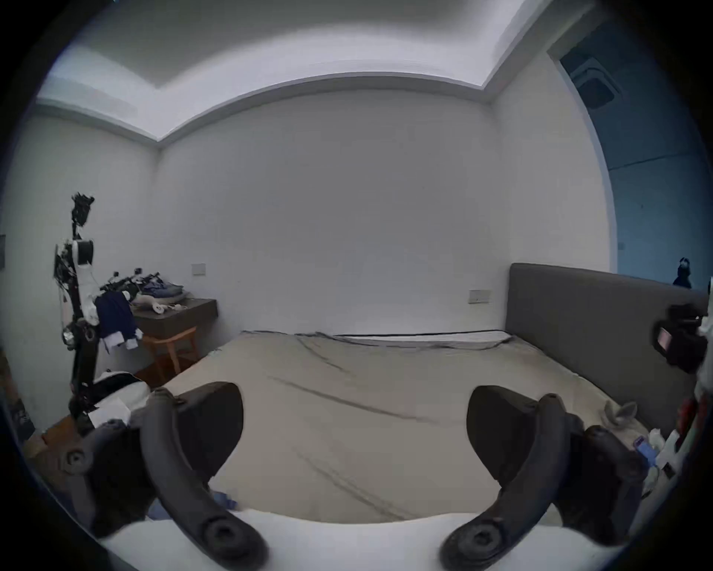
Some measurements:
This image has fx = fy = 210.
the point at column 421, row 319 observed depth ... 1.40 m.
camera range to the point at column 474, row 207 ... 1.25 m.
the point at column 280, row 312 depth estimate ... 1.45 m.
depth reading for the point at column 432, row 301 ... 1.37 m.
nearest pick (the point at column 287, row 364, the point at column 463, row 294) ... The point at column 287, row 364.
